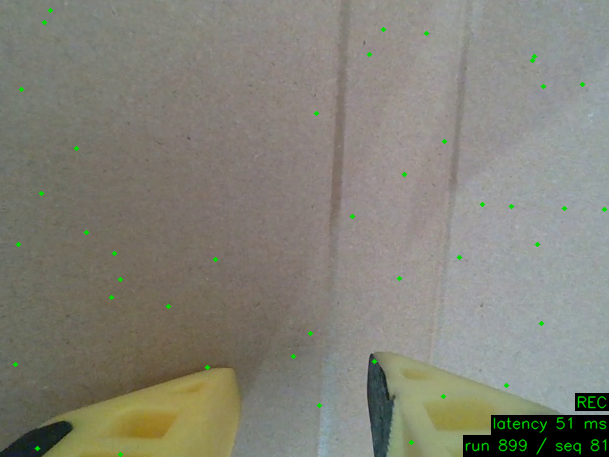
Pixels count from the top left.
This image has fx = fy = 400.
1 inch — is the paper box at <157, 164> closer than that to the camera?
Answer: No
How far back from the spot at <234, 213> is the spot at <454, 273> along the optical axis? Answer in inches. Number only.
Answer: 1.3
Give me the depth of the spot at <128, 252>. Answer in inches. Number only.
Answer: 3.1
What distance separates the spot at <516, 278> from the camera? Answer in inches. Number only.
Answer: 5.3
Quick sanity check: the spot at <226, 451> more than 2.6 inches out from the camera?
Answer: Yes
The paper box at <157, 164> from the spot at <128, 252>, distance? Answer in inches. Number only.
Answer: 0.7
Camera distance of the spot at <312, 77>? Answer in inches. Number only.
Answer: 3.6
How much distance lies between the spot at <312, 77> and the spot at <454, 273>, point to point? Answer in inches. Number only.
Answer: 2.8
